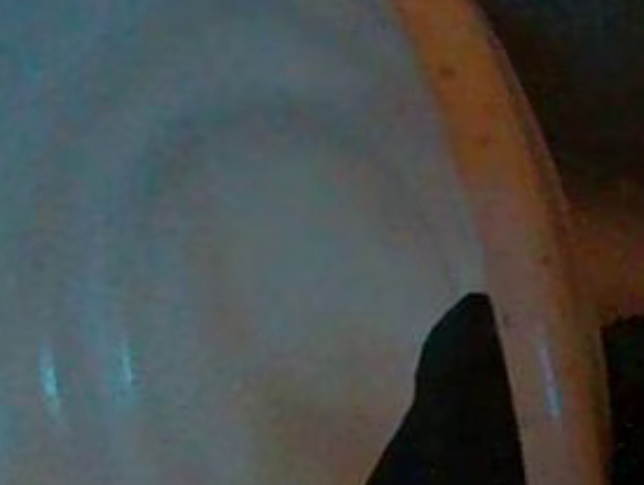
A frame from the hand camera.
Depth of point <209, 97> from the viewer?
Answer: 13.4 cm
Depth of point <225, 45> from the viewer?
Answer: 12.7 cm
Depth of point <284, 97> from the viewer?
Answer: 12.5 cm
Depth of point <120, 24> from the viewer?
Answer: 13.7 cm
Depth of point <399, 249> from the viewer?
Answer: 11.8 cm
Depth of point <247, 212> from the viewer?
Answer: 13.8 cm
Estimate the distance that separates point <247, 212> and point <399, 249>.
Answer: 2.9 cm
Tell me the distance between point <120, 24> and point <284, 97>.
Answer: 2.8 cm
